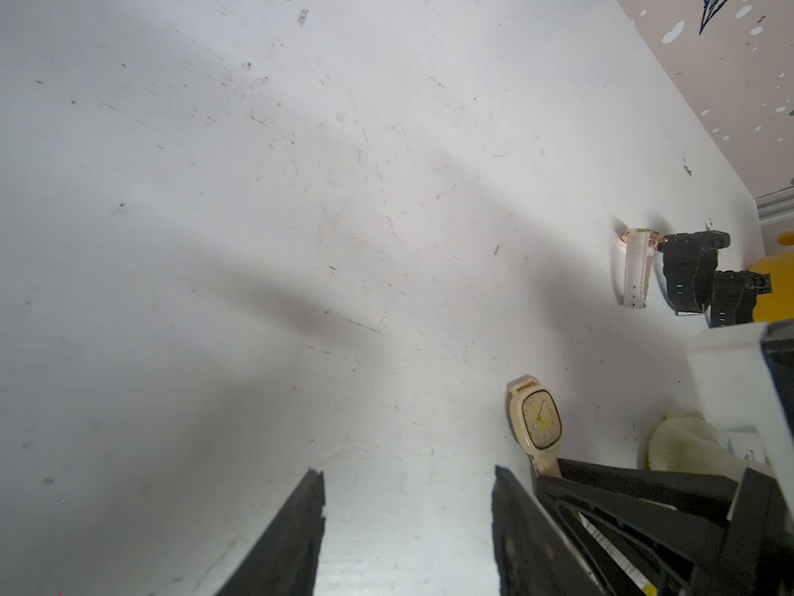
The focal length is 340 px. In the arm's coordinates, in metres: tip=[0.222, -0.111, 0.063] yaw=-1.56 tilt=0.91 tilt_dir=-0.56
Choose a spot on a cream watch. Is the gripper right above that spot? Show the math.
Cream watch: at (536, 422)
Where the gripper would land: (332, 455)
Gap right in the picture ≈ 0.117 m
Gap up in the picture ≈ 0.007 m
Picture right, in the arm's axes = (cos(yaw), sin(yaw)) = (cos(-1.56), sin(-1.56)) = (0.011, -1.000)
Picture up, in the arm's axes = (-sin(yaw), cos(yaw)) = (1.000, 0.011)
Move = gap right * picture right + gap up * picture up = 0.117 * (0.011, -1.000) + 0.007 * (1.000, 0.011) = (0.008, -0.117) m
Target = tip + move = (0.222, -0.111) + (0.008, -0.117) = (0.230, -0.228) m
Length of the move = sqrt(0.008^2 + (-0.117)^2) = 0.117 m
Lined up (within 0.02 m)? 0.117 >= 0.02, so no
